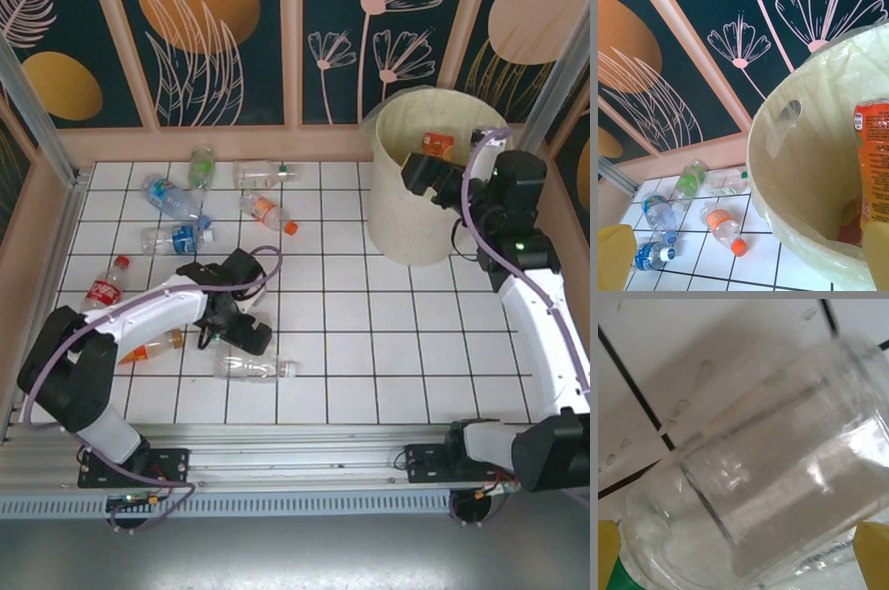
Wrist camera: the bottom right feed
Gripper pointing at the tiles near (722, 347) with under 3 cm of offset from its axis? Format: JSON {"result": false}
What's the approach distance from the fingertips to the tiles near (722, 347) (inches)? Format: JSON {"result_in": 2.2}
